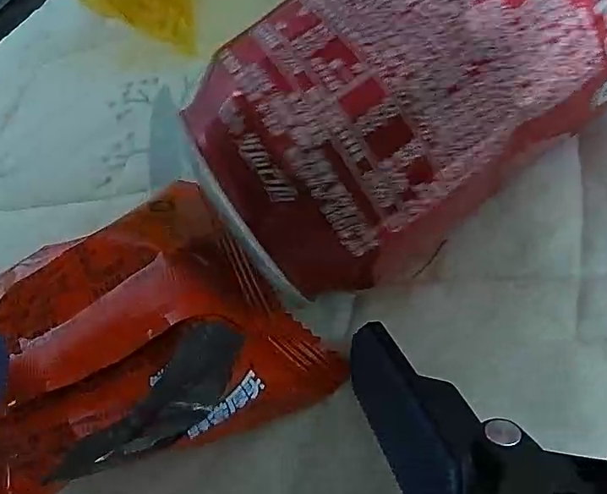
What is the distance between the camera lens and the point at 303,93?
0.084 m

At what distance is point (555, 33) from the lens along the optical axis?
0.256ft

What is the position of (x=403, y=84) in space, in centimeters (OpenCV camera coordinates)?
(1.7, -2.6, 8.1)

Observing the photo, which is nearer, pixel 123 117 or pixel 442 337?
pixel 442 337

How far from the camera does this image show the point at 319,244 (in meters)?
0.089

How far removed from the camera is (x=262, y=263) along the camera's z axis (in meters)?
0.096

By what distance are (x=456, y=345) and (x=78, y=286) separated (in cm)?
8.9

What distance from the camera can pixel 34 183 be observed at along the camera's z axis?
0.590ft

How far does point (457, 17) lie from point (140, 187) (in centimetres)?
11.9

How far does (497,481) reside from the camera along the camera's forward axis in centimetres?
7.1

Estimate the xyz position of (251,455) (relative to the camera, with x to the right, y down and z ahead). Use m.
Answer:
(-0.011, 0.052, 0.122)

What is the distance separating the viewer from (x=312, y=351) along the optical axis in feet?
0.369

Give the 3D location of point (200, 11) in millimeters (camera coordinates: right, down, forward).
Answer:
(-37, -92, 185)

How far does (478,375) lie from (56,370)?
0.309 ft

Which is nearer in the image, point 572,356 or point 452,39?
point 452,39

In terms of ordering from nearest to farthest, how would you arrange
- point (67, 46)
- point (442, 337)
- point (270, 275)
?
point (270, 275) < point (442, 337) < point (67, 46)

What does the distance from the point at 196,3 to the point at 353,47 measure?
5.16 inches

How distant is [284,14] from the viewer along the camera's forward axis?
92 mm

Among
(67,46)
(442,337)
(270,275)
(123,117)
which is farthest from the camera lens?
(67,46)

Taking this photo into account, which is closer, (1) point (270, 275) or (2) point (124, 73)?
(1) point (270, 275)

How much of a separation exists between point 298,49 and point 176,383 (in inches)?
2.61

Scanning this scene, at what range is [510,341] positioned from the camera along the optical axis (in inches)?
4.64

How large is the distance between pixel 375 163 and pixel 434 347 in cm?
5.7
